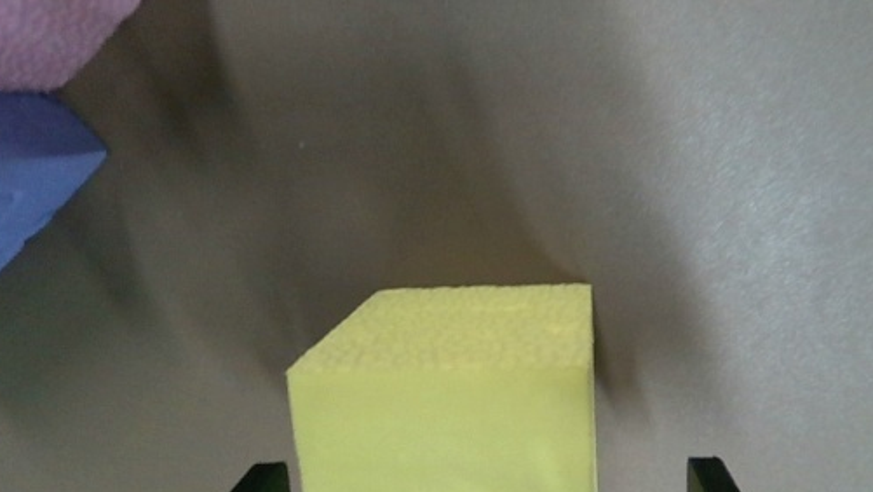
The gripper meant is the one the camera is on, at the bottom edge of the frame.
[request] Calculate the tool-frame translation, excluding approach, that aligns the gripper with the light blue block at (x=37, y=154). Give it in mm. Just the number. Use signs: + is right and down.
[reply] (-111, -76)
